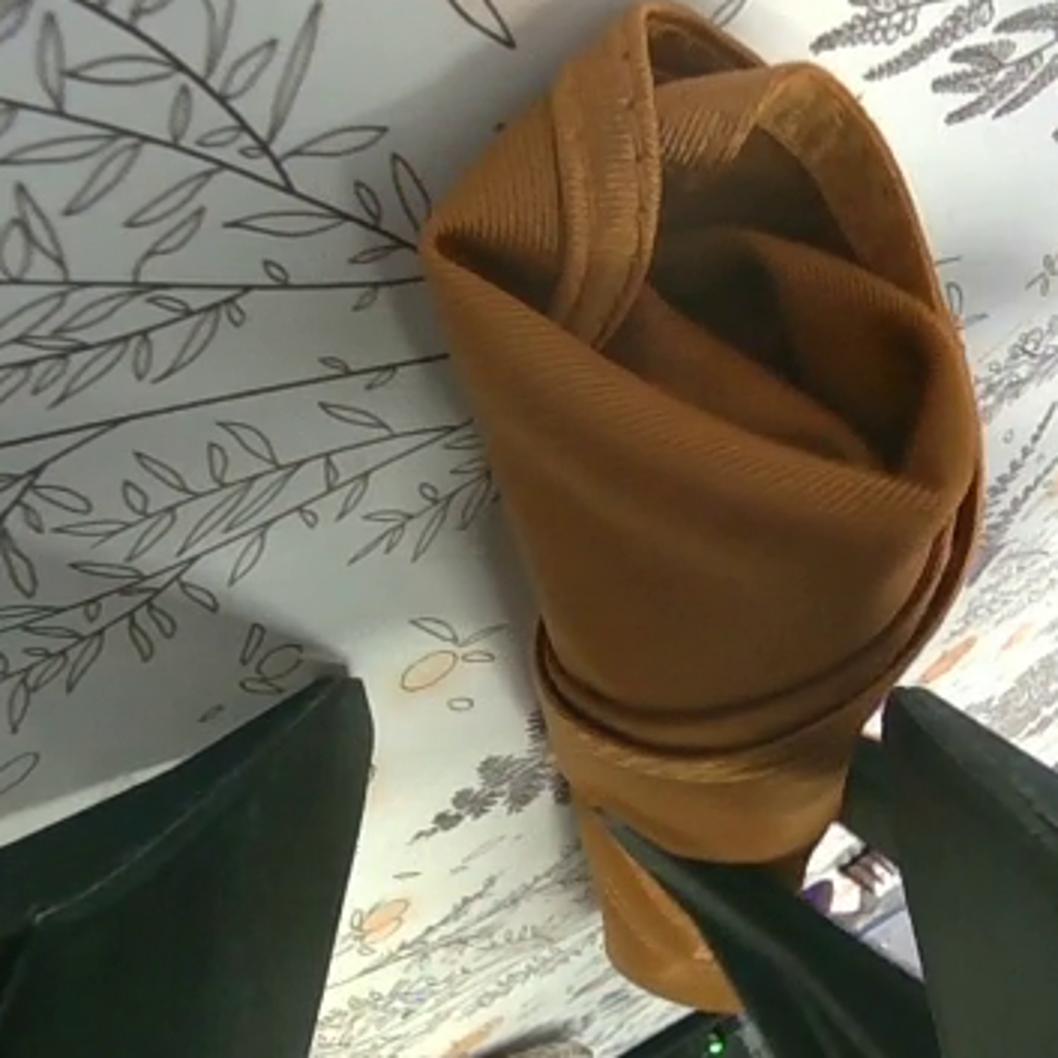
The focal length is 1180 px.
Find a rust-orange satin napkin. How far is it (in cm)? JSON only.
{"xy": [708, 361], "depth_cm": 11.2}
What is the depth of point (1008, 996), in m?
0.101
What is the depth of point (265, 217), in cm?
9.1
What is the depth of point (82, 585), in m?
0.109
